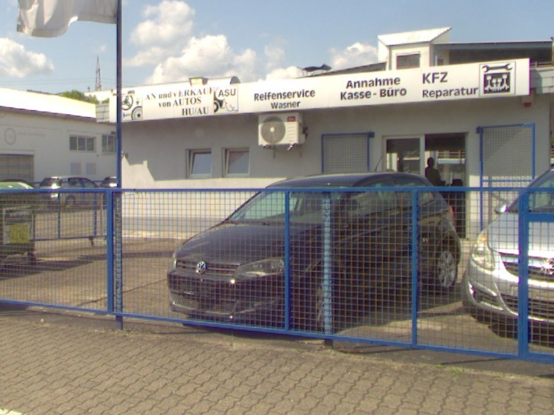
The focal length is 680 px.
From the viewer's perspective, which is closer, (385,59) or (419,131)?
(419,131)

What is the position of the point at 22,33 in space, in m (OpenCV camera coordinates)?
(-2.29, -1.52, 5.84)

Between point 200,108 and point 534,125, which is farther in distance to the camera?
point 200,108

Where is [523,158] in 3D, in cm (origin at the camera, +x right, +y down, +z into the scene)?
(449, -90, 1386)

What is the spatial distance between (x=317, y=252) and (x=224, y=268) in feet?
3.22

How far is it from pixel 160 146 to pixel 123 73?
10521 millimetres

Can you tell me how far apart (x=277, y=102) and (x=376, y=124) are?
6.84 feet

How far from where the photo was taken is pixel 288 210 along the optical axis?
5.53 meters

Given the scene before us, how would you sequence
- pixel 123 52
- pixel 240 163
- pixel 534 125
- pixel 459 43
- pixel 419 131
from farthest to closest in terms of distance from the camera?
pixel 459 43 → pixel 240 163 → pixel 419 131 → pixel 534 125 → pixel 123 52

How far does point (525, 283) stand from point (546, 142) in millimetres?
8664

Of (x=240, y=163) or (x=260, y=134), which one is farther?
(x=240, y=163)

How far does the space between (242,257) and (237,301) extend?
2.37 ft

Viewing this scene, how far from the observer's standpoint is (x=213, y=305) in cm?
648

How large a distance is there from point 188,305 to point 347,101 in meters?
8.53

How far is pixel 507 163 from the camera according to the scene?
1397 cm

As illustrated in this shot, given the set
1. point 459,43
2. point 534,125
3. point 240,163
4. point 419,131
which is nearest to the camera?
point 534,125

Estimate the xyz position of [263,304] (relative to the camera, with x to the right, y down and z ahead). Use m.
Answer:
(-0.14, 0.85, 6.30)

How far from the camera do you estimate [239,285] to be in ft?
19.6

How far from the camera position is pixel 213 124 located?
16043 millimetres

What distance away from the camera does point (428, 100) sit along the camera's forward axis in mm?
13709

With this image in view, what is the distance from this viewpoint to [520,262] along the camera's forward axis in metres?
5.19

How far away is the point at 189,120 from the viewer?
1626 centimetres

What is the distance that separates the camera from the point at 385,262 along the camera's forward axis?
5288 millimetres
